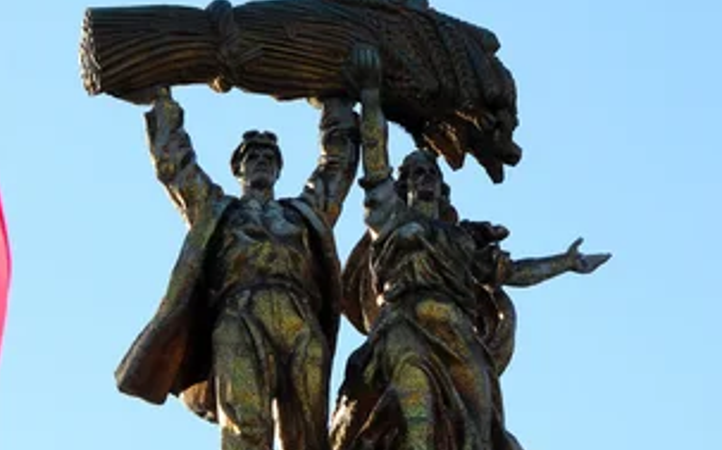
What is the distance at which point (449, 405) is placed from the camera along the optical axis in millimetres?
27121

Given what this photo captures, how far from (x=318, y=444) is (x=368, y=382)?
831 millimetres

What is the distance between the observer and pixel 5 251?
20.3 metres

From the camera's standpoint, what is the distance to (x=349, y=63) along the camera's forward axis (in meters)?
28.5

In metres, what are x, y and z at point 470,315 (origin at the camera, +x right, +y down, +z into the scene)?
(0.76, 0.62, 27.68)

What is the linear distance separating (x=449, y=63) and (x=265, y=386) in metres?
3.26

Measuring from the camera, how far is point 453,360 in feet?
89.4

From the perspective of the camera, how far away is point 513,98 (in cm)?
2899

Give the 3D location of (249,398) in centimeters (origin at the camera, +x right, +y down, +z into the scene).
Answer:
(-74, 116, 2670)

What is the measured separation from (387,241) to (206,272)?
1.32 m

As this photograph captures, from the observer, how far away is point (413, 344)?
27.3m

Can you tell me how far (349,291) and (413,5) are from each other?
2.18 metres

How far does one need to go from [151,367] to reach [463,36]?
11.6 feet

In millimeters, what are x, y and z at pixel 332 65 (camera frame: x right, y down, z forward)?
(-203, -1136, 28550)

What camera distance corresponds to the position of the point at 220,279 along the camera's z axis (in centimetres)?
2742

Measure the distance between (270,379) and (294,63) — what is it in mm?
2714

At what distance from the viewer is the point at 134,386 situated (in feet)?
89.6

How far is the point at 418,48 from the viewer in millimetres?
28837
